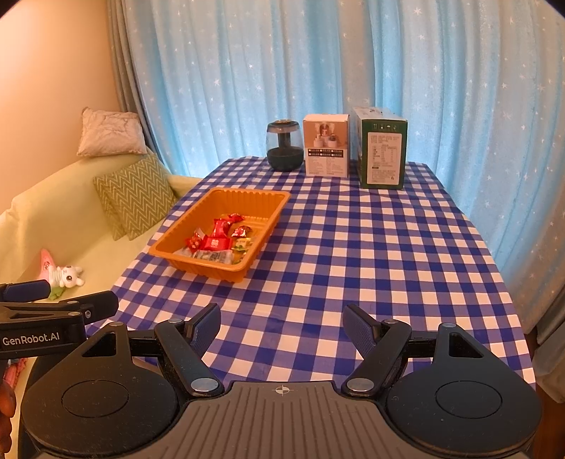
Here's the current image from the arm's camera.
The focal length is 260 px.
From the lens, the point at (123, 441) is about 3.1 cm away.
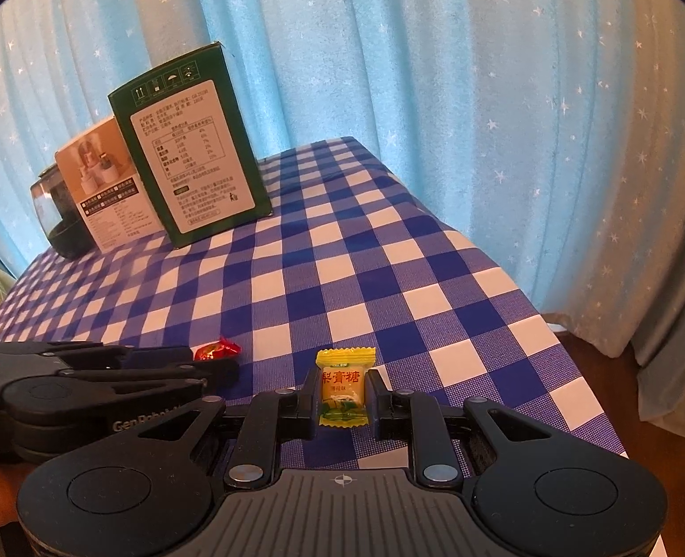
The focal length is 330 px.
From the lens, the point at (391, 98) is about 57.1 cm away.
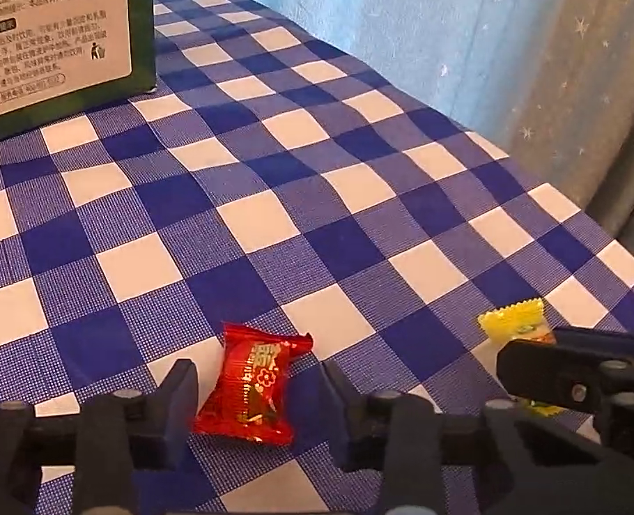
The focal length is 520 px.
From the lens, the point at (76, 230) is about 20.4 cm away.
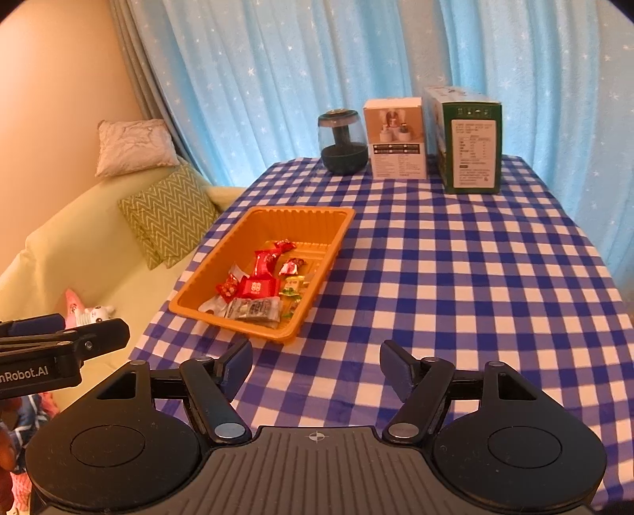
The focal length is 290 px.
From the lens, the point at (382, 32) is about 68.3 cm away.
